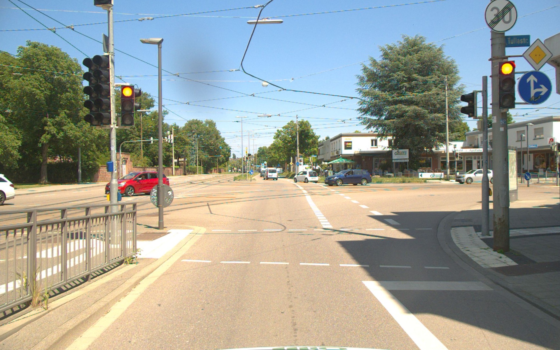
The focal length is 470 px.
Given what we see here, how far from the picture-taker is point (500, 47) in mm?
8626

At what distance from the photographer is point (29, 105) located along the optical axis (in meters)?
46.4

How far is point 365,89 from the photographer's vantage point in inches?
2653

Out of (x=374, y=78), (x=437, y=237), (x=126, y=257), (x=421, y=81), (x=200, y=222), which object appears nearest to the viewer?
(x=126, y=257)

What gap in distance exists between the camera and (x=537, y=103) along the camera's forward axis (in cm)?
851

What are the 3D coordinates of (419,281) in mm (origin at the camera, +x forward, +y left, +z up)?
(6668, -1915, -1476)

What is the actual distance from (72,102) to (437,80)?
4460 centimetres

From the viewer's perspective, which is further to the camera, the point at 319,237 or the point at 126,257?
the point at 319,237

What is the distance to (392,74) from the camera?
199ft

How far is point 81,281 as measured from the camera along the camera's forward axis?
613cm

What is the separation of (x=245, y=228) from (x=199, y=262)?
4.65 metres

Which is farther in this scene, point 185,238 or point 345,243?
point 185,238

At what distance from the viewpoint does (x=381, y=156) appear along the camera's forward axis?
68.0 meters

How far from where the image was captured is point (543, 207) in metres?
16.1

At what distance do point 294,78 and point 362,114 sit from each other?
101ft

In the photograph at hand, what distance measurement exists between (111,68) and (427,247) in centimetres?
725

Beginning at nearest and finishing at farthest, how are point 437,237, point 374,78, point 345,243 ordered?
point 345,243 → point 437,237 → point 374,78

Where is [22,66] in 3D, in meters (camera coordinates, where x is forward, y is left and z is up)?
(49.33, 27.51, 10.55)

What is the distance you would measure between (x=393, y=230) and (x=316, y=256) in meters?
4.10

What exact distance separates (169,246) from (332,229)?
175 inches

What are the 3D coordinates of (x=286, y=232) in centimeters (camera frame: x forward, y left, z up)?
(1175, -4, -142)

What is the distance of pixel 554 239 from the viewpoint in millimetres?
9503

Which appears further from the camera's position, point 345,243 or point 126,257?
point 345,243
